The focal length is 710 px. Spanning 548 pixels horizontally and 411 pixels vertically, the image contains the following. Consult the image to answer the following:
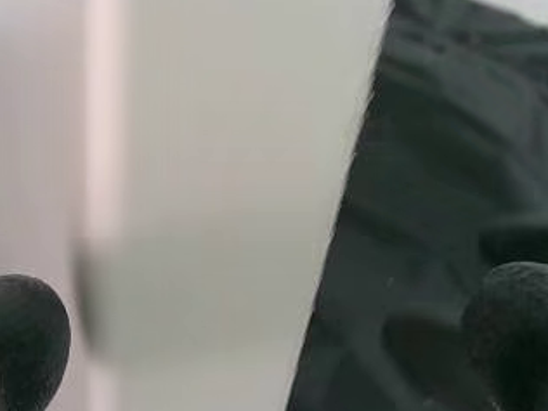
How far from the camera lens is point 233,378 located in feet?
0.378

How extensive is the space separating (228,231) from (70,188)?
0.076 feet

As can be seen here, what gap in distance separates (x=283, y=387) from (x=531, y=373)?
4.7 cm

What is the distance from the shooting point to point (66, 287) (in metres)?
0.110

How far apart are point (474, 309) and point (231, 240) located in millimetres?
36

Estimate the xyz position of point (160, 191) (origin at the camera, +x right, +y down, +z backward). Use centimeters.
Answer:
(-1.5, -0.2, -9.0)

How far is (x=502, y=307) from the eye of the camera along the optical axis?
0.095 m

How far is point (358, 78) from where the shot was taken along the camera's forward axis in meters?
0.091

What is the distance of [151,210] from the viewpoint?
0.299 ft

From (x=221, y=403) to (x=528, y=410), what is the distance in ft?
0.164

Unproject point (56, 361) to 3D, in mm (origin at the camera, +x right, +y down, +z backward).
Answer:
(-30, 21, -93)

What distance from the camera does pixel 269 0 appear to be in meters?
0.081

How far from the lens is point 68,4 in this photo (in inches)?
3.32

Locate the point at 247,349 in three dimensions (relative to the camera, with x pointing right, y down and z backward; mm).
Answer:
(-4, 23, -113)

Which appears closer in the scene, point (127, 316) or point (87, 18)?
point (87, 18)

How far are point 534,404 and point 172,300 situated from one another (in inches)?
1.94

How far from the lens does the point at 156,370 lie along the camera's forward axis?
107mm

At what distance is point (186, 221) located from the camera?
0.094 metres
